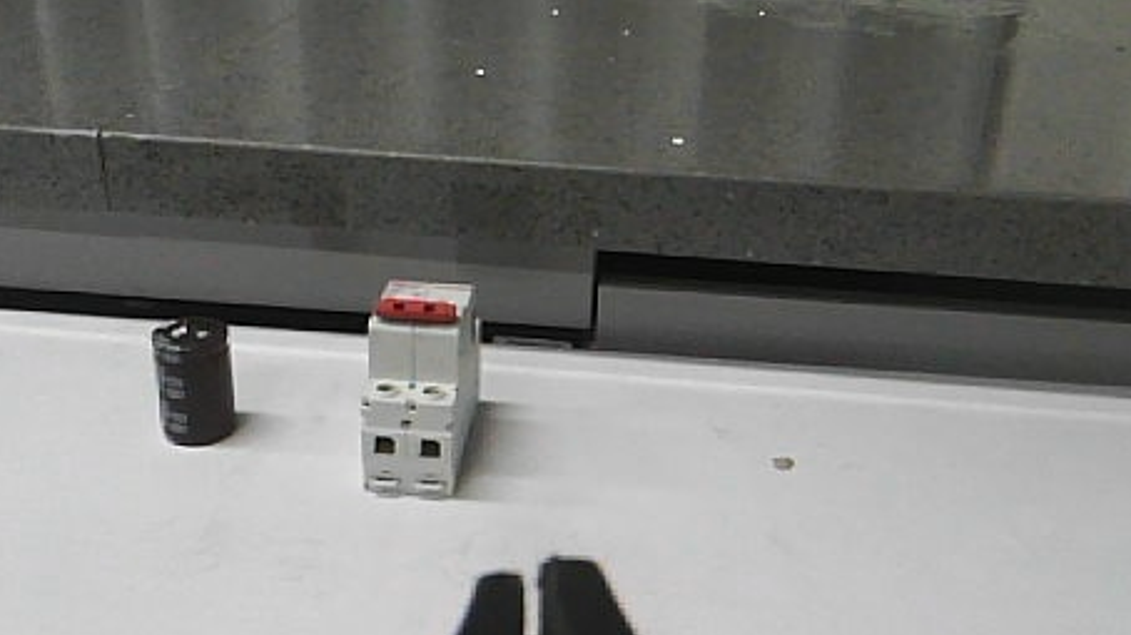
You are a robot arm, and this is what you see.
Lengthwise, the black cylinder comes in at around 0.052 meters.
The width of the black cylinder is 0.029 meters.
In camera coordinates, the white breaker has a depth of 0.465 meters.
